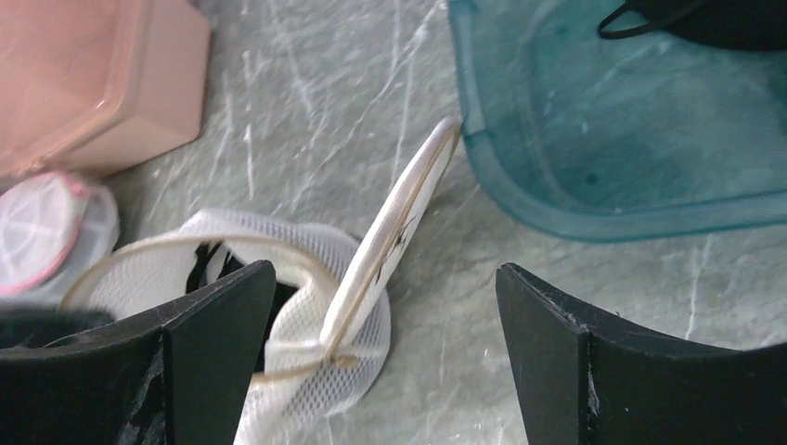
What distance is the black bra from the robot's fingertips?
10.4 inches
